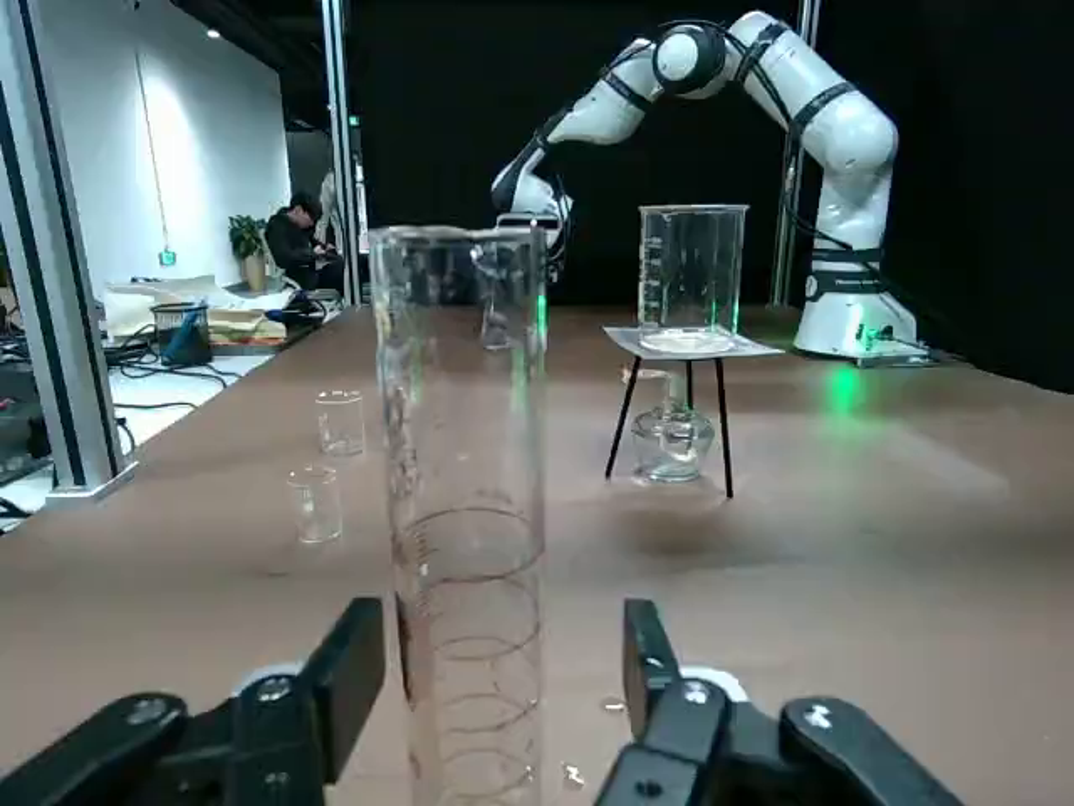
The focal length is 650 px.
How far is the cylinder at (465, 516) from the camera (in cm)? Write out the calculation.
True span ≈ 3.0 cm
Opposite edges: (390, 516), (542, 516)
Apparent span = 542 − 390 = 152 px
Distance from the camera = focal length × true span ÷ apparent span = 650 × 3.0 ÷ 152 = 12.8 cm
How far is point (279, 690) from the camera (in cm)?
10.4
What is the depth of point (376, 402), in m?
0.86
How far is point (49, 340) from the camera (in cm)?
53.6
